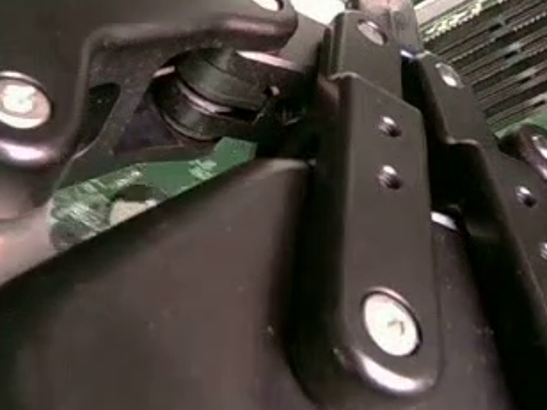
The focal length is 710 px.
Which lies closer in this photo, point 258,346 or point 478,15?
point 258,346

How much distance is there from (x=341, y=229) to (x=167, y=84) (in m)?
0.049

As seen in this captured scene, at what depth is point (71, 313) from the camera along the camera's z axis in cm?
6.3

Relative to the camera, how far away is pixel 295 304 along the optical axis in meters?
0.074

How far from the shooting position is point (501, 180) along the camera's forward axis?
10.0 cm

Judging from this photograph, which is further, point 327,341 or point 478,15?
point 478,15

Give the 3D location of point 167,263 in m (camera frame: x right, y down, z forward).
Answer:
(-0.010, 0.006, 0.072)

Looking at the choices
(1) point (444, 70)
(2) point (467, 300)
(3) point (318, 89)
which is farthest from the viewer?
(1) point (444, 70)

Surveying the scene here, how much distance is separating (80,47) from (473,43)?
13.1 centimetres

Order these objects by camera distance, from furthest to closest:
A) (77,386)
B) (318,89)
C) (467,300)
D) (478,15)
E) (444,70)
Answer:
(478,15) > (444,70) > (318,89) > (467,300) > (77,386)

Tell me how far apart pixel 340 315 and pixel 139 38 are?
48 millimetres

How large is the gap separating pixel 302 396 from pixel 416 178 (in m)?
0.036

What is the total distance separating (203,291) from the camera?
0.072 meters

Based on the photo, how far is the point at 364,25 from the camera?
0.126 meters

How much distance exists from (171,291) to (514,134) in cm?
8.1

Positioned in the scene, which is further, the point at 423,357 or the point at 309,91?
the point at 309,91

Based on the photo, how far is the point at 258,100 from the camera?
0.384 ft

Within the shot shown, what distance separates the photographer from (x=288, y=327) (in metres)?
0.073

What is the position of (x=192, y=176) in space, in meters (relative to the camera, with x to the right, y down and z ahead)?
(-0.026, -0.010, 0.234)

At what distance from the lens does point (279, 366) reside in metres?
0.069

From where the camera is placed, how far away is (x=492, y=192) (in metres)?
0.097

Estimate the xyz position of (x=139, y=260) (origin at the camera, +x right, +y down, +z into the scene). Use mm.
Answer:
(-13, 5, 71)
